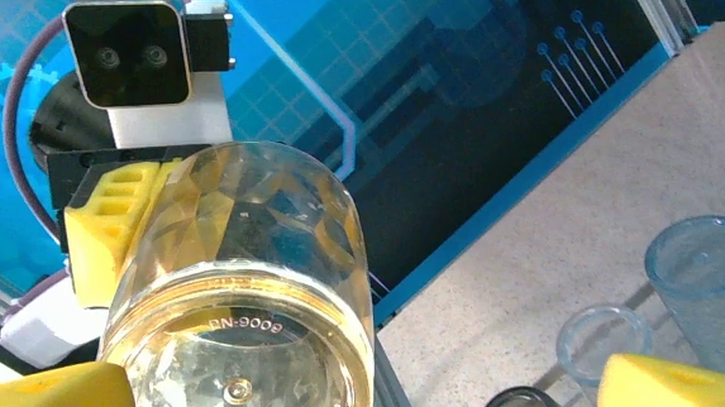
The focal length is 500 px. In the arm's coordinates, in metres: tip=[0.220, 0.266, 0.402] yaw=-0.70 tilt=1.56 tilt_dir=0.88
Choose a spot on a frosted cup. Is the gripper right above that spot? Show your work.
Frosted cup: pixel (239, 330)
Spot straight below the gripper: (357, 381)
Error right in the picture ≈ -0.012 m
Error up in the picture ≈ 0.005 m
Picture right, in the arm's axes = (cos(yaw), sin(yaw)) = (cos(-0.70), sin(-0.70)) = (0.765, -0.644)
Picture up, in the arm's axes = (-sin(yaw), cos(yaw)) = (0.644, 0.765)
Move = error right × picture right + error up × picture up = -0.012 × (0.765, -0.644) + 0.005 × (0.644, 0.765) = (-0.006, 0.012) m
Goal = tip + move = (0.220, 0.266) + (-0.006, 0.012) = (0.214, 0.278) m
Length of the move = √((-0.006)² + 0.012²) = 0.013 m
Lined up (within 0.02 m)? 0.013 < 0.02, so yes
